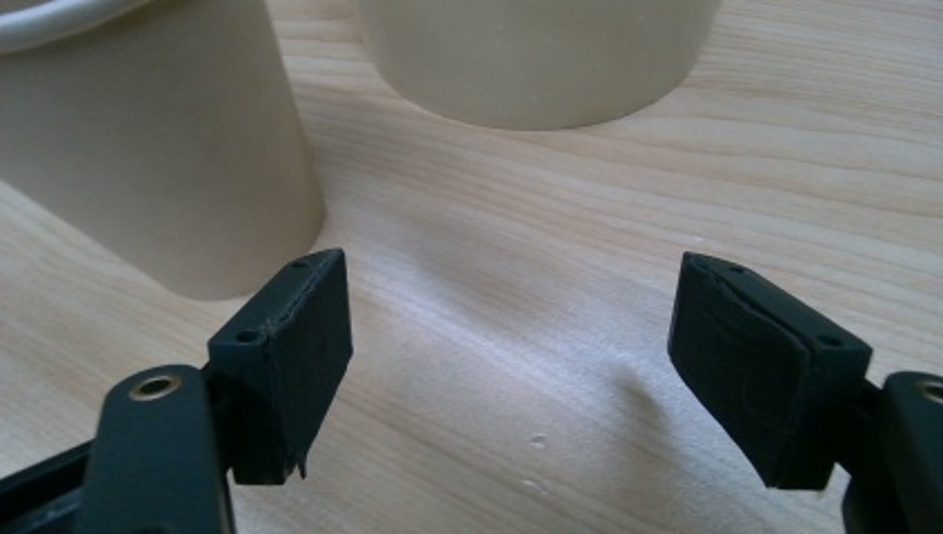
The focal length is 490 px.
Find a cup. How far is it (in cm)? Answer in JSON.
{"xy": [505, 63], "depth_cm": 14.2}
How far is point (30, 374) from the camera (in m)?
0.12
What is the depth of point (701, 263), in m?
0.09
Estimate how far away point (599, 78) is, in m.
0.15
